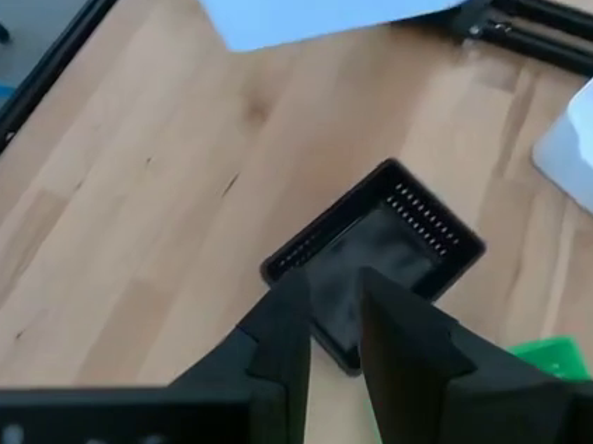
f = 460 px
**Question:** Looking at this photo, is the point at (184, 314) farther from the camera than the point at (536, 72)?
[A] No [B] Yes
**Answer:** [A] No

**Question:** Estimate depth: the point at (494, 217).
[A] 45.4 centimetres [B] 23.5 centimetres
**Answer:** [A] 45.4 centimetres

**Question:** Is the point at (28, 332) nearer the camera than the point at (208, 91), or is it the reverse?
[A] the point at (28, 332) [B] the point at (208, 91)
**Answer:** [A] the point at (28, 332)

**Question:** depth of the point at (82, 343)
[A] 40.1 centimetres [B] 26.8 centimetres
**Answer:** [A] 40.1 centimetres

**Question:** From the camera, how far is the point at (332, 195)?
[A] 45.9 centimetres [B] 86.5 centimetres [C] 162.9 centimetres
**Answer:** [A] 45.9 centimetres

